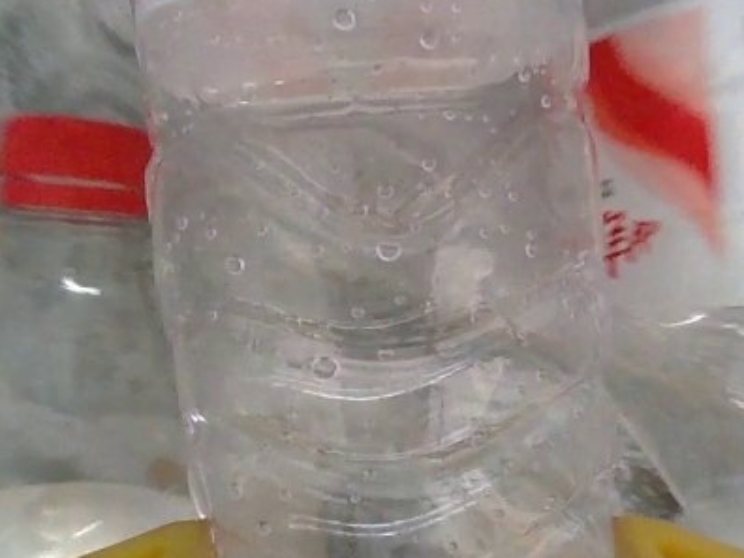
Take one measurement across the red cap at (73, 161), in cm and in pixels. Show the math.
Physical size ≈ 2.2 cm
Opposite edges: (70, 212), (77, 118)
Size in pixels = √((77 - 70)² + (212 - 118)²) = 94 px
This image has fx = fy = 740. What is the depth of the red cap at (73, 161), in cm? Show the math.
Depth = focal length · physical size / size in pixels = 740 · 2.2 / 94 = 17.3 cm
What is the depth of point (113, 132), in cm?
17.5
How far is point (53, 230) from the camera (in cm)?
17.8
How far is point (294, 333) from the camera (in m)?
0.085
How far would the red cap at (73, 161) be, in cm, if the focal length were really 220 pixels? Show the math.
Depth = focal length · physical size / size in pixels = 220 · 2.2 / 94 = 5.1 cm
